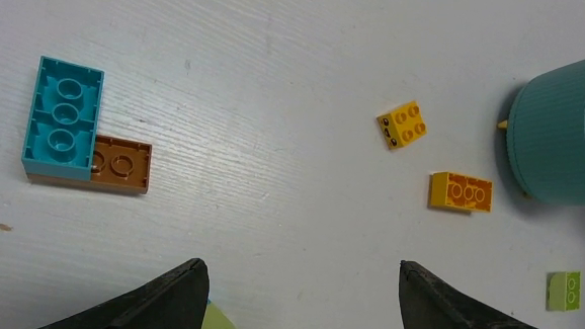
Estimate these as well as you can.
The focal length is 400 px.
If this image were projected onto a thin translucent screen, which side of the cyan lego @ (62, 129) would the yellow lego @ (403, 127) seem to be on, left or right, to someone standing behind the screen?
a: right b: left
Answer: b
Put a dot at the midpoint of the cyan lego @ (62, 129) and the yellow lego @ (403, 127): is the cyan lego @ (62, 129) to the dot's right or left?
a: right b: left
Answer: b
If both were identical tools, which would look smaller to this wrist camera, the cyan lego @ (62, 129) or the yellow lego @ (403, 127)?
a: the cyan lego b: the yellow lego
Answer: b
